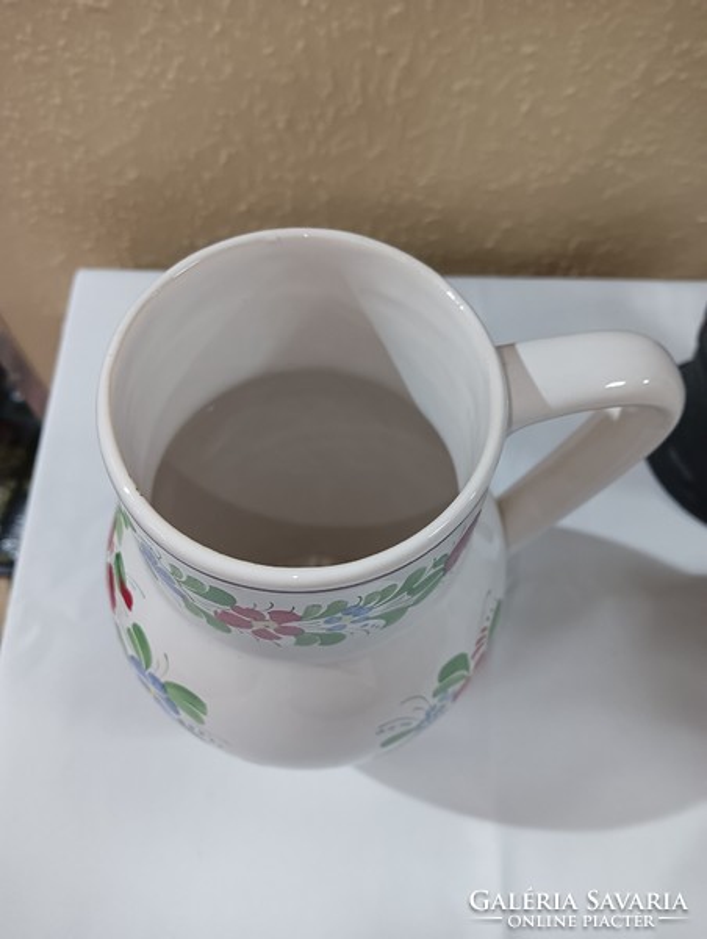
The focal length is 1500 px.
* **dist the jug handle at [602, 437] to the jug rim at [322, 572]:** 10.7 centimetres
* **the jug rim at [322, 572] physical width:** 10.2 centimetres
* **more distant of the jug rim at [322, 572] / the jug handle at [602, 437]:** The jug handle
